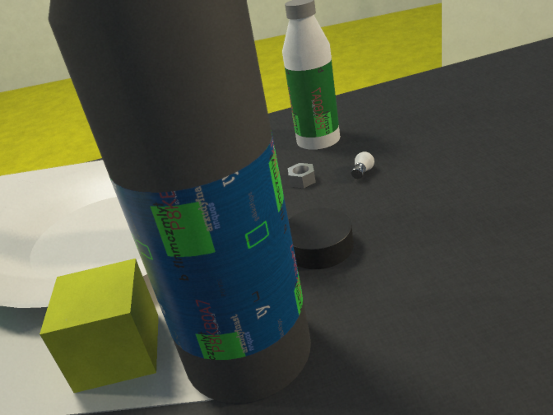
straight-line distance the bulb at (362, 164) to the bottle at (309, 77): 10.9 cm.
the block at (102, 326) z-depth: 32.7 cm.
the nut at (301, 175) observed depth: 52.1 cm.
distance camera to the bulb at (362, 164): 51.8 cm.
